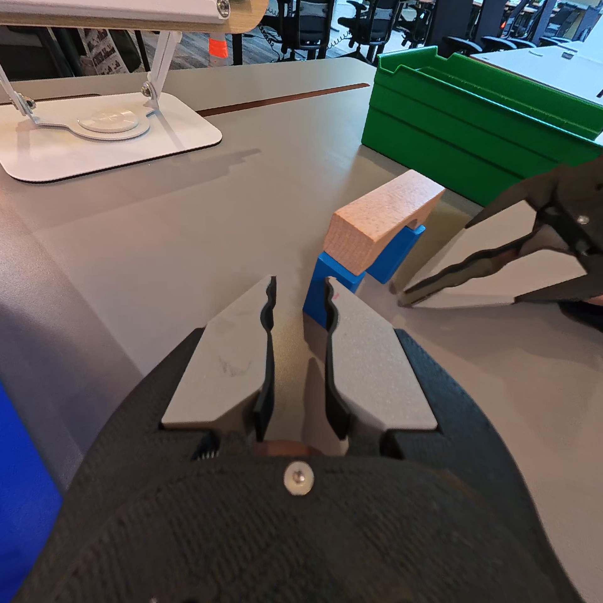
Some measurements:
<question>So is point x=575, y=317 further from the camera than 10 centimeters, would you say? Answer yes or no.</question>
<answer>Yes</answer>
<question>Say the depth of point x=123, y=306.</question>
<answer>18.4 centimeters</answer>
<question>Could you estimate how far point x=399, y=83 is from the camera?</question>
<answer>32.0 centimeters</answer>
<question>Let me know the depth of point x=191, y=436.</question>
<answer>6.1 centimeters</answer>
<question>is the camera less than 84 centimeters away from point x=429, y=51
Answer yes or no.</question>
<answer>Yes</answer>
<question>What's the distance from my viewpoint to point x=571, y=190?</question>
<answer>16.9 centimeters</answer>
